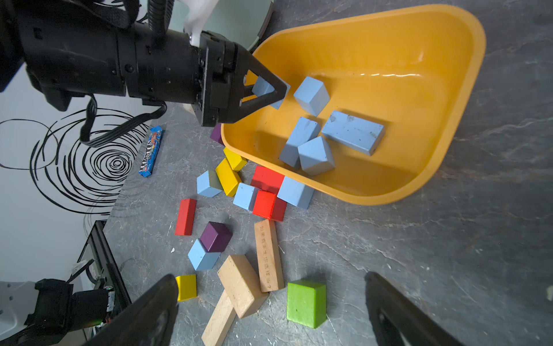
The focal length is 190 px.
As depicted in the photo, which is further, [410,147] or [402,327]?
[410,147]

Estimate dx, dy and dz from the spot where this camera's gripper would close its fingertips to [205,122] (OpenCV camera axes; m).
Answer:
(-0.059, -0.091, 0.077)

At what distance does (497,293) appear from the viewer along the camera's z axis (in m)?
0.138

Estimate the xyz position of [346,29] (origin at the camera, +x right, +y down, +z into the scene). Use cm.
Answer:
(8.1, -14.0, 20.4)

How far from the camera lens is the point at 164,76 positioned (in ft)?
0.519

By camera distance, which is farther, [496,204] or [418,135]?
[418,135]

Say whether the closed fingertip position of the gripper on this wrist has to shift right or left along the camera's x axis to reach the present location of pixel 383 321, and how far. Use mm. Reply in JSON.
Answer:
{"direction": "right", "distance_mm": 47}

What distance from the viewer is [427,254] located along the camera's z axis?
164 mm

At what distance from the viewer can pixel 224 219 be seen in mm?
310

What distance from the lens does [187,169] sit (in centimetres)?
41.0

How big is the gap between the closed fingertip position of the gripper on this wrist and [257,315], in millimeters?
178

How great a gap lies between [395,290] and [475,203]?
0.463 ft

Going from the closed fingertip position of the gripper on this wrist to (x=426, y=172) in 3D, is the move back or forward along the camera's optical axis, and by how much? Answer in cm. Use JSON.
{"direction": "forward", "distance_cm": 3.2}

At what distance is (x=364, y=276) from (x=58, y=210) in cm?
79.6

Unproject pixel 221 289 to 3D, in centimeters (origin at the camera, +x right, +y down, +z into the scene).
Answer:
(-6.9, 15.6, 27.4)

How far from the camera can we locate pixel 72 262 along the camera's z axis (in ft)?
2.007

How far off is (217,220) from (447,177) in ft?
0.966

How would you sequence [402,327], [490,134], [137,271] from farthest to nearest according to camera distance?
[137,271] → [490,134] → [402,327]

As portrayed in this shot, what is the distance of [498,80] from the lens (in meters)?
0.170

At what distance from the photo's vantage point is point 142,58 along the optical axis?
5.80 inches

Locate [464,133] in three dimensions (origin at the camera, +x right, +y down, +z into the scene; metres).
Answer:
(0.174, -0.032, 0.173)

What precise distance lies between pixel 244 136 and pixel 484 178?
0.869 ft

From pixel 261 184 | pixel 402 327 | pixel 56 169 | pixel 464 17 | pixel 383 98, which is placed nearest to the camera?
pixel 402 327

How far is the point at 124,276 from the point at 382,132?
22.10 inches

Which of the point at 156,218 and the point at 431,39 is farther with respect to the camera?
the point at 156,218

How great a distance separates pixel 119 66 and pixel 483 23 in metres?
0.329

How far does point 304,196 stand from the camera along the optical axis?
0.721 feet
